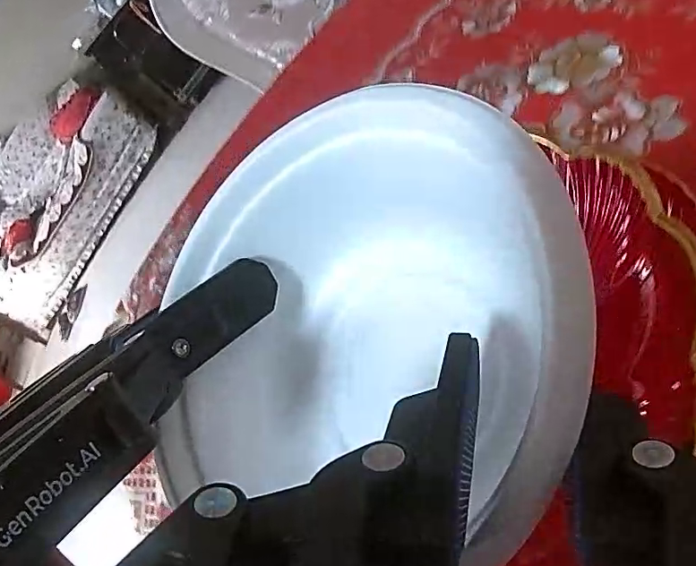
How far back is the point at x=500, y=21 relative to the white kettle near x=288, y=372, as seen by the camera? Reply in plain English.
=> There isn't a white kettle in this view.
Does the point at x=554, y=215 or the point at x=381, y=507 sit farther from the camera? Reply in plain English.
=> The more distant is the point at x=554, y=215.
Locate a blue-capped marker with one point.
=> I can't see the blue-capped marker here.
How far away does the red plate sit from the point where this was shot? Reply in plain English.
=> 0.118 meters or so.
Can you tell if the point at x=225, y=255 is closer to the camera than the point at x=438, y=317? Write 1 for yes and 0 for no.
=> 0
